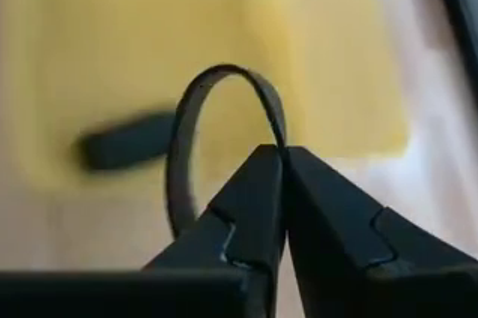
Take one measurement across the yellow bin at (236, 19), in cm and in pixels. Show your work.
Physical size ≈ 18.7 cm
Edges: (6, 19), (381, 19)
Size in pixels = 381 − 6 = 375 px
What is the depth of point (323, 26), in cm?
29.9
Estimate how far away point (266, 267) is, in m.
0.060
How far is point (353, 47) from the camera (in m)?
0.278
